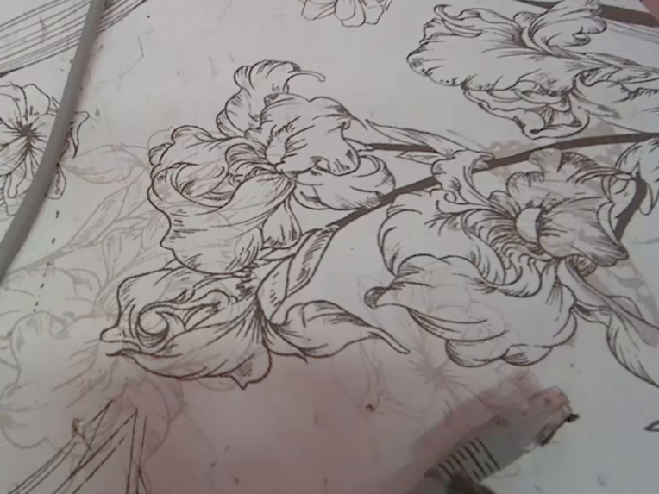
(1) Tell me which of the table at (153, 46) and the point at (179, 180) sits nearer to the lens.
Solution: point at (179, 180)
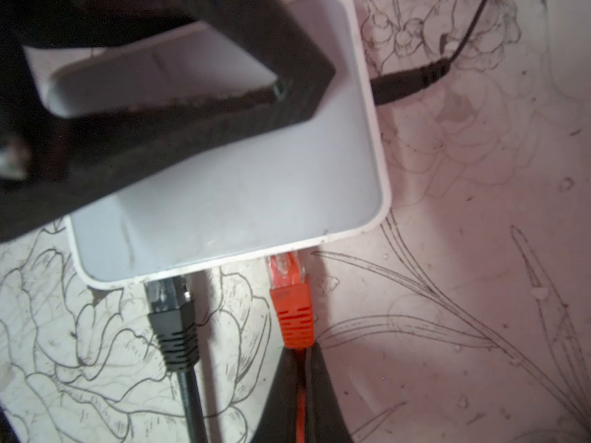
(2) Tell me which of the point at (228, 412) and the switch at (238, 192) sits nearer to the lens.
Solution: switch at (238, 192)
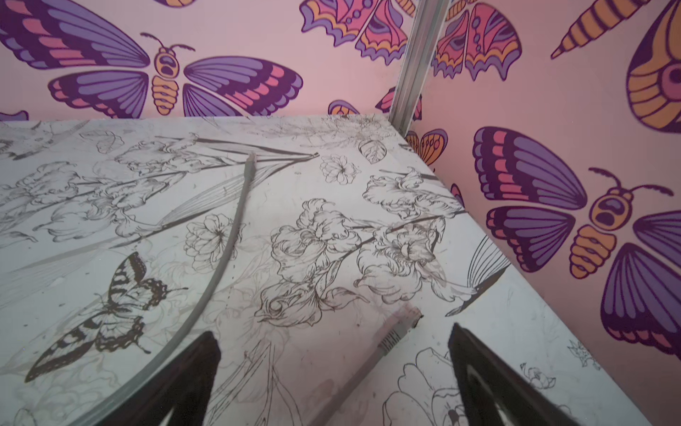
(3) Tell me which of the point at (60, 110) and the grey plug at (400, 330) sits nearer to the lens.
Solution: grey plug at (400, 330)
